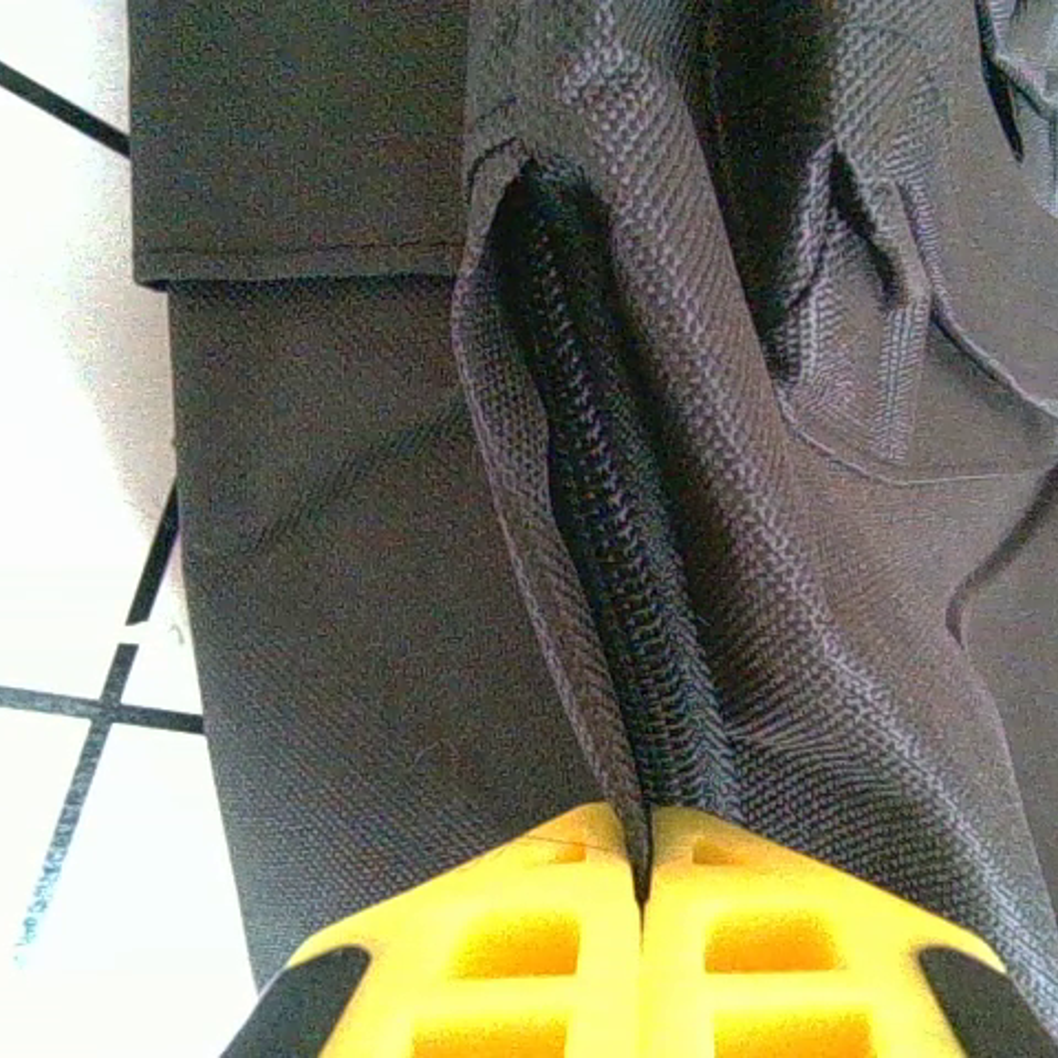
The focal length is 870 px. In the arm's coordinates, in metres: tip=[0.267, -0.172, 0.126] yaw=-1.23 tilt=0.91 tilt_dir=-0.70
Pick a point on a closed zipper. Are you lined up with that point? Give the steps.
Closed zipper: pixel (609, 552)
Going straight down, the gripper lands at: (330, 736)
Offset right in the image: about -0.005 m (measured parallel to the ground, though from here the point appears right of the landing spot)
Offset up in the image: about 0.033 m
Image right, in the arm's axes = (cos(yaw), sin(yaw)) = (cos(-1.23), sin(-1.23)) = (0.334, -0.942)
Image up, in the arm's axes = (-sin(yaw), cos(yaw)) = (0.942, 0.334)
Move = offset right * image right + offset up * image up = -0.005 * (0.334, -0.942) + 0.033 * (0.942, 0.334) = (0.029, 0.016) m
Target = tip + move = (0.267, -0.172) + (0.029, 0.016) = (0.296, -0.156) m
Length of the move = sqrt(0.029^2 + 0.016^2) = 0.033 m
Lined up (within 0.02 m)? 0.033 >= 0.02, so no
